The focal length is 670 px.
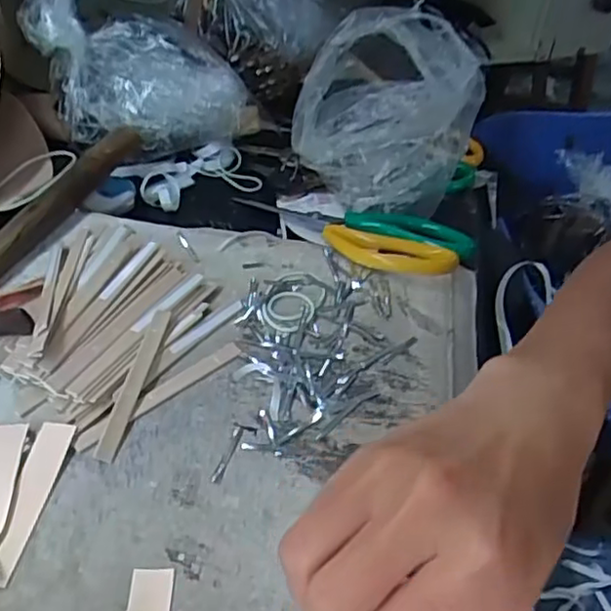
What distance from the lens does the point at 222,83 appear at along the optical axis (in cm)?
53.6

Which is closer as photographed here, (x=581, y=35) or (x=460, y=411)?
(x=460, y=411)

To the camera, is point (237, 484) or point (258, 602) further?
point (237, 484)

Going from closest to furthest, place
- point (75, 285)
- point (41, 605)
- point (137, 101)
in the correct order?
point (41, 605), point (75, 285), point (137, 101)

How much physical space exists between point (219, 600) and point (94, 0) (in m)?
0.688

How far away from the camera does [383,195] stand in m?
0.532

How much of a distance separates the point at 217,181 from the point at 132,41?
128 mm

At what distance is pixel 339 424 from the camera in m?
0.364

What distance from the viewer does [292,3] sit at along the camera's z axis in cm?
62.4

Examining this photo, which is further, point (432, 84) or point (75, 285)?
point (432, 84)

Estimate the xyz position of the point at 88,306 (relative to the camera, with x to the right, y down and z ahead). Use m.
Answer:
(-0.126, 0.001, 0.392)

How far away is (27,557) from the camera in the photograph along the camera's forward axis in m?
0.307

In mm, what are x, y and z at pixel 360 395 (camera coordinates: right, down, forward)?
(31, 51, 377)

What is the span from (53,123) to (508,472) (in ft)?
1.691

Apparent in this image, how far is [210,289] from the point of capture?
16.93 inches

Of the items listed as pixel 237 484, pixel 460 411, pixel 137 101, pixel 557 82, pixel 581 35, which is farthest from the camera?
pixel 557 82

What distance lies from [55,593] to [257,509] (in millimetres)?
96

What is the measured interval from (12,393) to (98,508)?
0.091 metres

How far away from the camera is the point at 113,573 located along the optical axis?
301mm

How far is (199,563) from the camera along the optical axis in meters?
0.307

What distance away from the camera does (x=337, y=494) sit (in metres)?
0.214

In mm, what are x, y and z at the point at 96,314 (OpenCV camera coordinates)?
(-121, 5, 390)

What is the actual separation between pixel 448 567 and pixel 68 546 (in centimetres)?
19.9
